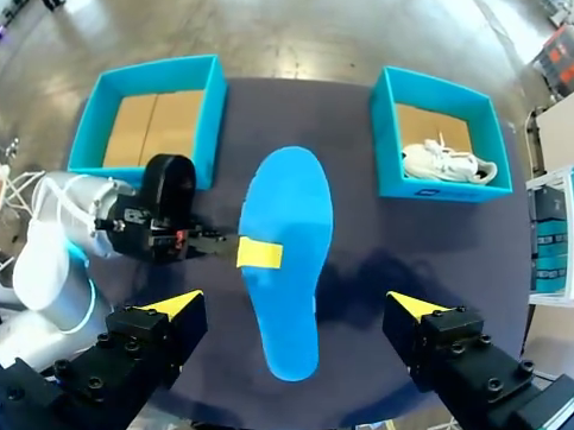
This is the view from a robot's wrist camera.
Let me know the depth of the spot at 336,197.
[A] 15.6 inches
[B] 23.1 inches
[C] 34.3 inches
B
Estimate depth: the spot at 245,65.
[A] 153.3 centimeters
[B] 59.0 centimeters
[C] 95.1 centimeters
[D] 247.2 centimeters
A
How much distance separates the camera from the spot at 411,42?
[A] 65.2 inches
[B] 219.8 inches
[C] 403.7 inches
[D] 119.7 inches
A
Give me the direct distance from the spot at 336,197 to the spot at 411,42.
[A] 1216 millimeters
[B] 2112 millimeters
B
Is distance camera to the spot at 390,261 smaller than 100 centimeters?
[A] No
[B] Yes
B
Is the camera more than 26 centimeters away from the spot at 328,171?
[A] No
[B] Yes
B
